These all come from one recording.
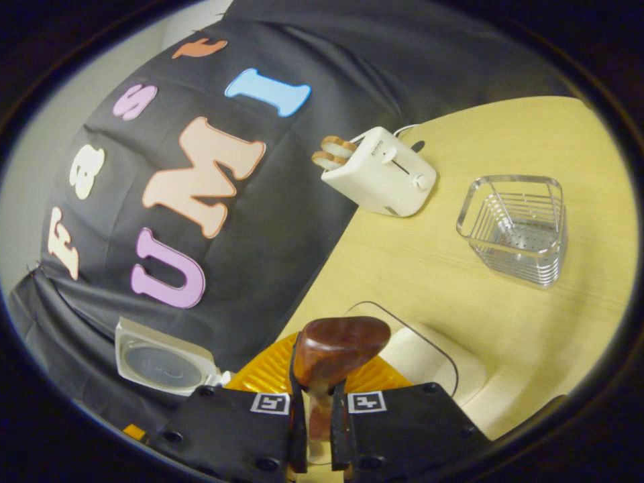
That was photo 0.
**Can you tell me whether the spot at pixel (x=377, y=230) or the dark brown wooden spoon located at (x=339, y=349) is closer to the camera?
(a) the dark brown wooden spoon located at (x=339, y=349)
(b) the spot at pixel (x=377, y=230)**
(a)

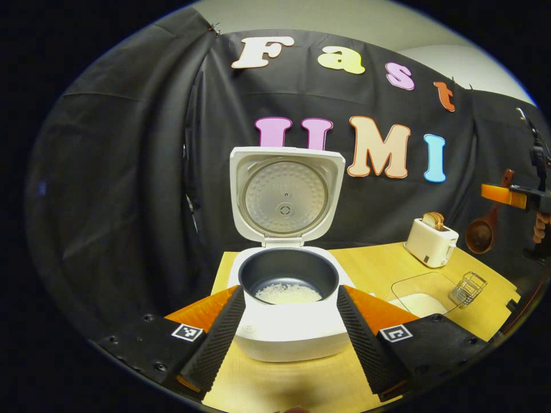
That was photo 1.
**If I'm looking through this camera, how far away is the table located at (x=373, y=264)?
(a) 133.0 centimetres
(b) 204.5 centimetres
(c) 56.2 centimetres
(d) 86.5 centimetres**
(c)

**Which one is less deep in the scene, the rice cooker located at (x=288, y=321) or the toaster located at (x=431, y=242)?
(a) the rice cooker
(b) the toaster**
(a)

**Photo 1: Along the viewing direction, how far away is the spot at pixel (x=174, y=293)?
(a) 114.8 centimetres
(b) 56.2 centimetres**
(b)

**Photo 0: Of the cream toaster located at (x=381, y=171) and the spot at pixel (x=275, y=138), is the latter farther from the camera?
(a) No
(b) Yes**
(b)

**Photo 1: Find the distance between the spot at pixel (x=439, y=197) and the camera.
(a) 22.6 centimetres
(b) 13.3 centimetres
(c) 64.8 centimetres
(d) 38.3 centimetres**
(c)

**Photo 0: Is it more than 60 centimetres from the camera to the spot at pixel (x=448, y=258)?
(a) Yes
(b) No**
(b)

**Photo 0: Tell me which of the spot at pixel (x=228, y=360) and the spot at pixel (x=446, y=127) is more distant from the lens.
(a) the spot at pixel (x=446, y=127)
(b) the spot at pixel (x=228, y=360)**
(b)

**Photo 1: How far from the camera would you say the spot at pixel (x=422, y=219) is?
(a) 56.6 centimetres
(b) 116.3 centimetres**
(a)

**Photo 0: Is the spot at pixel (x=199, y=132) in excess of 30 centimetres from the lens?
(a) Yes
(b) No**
(a)

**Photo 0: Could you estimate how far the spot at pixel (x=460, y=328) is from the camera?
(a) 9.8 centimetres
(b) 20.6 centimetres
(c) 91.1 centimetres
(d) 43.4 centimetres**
(b)

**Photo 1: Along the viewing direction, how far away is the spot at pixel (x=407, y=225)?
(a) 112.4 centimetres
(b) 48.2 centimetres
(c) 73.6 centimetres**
(c)

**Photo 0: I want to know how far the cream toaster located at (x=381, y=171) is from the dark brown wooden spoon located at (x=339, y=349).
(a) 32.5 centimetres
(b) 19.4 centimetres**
(a)

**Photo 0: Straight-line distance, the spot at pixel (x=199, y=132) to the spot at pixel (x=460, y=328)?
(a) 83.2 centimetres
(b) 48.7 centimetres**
(a)

